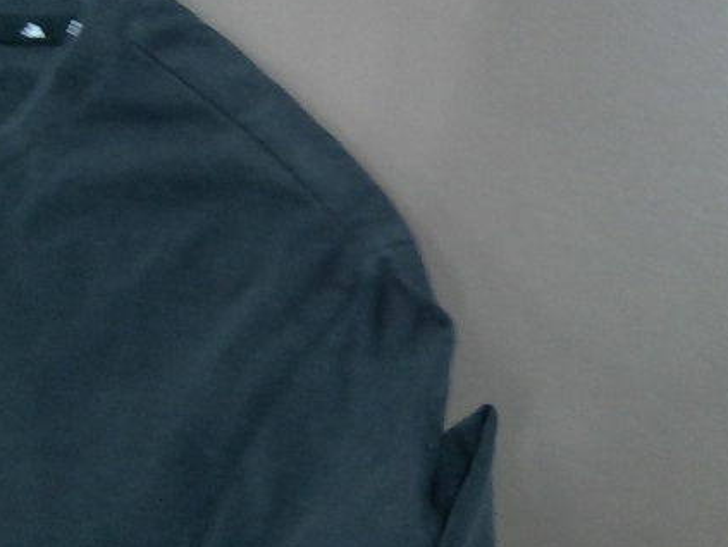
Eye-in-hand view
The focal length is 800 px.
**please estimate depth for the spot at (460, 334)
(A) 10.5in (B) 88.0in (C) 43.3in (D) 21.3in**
(A)

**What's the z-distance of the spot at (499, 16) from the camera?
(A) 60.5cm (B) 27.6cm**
(B)

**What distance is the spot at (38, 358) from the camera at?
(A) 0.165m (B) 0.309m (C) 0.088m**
(B)

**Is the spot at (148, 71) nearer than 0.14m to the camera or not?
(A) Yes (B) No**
(B)

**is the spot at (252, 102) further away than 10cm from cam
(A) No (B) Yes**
(B)

